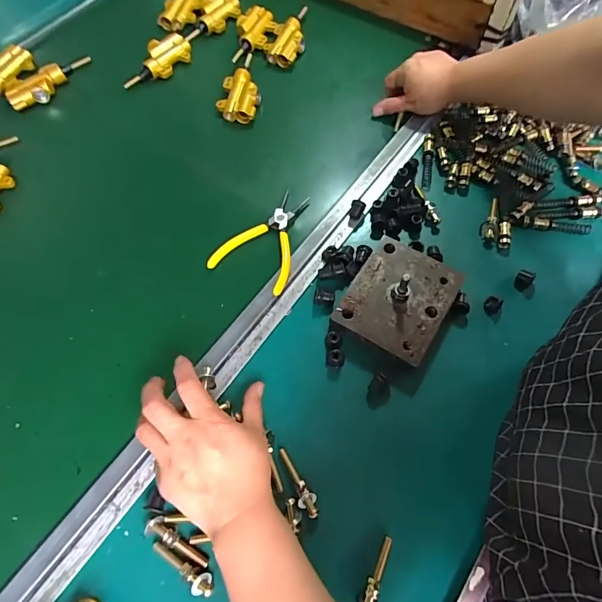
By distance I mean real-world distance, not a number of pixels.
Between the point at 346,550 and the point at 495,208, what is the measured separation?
0.404 m

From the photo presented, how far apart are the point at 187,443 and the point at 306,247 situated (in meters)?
0.249

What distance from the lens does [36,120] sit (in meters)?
0.562

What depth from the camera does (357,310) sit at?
37.8cm

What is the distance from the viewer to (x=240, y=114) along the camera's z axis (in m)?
0.529

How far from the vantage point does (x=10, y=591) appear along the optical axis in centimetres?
31.1

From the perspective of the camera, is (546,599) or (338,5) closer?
(546,599)

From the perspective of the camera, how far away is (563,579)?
15.4 cm

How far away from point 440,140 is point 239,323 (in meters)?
0.353

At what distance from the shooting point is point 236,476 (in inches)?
10.94

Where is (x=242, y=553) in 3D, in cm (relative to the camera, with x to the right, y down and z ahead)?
(-3.9, 16.8, 24.2)

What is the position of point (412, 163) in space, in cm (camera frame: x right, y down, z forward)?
(14.4, -17.7, 47.5)

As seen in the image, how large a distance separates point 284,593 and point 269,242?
347 millimetres

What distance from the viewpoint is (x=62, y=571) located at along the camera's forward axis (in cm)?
31.6

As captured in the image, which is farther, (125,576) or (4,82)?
(4,82)

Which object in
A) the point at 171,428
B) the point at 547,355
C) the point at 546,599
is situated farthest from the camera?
the point at 171,428

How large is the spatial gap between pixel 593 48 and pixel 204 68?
52.3 cm

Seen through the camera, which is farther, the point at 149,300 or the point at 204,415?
the point at 149,300

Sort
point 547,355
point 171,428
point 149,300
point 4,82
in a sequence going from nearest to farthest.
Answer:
point 547,355, point 171,428, point 149,300, point 4,82

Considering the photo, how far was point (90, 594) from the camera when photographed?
1.014ft

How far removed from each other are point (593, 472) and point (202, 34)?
749 mm

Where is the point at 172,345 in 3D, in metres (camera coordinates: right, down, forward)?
(-0.147, 0.052, 0.426)

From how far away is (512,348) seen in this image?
1.240 feet
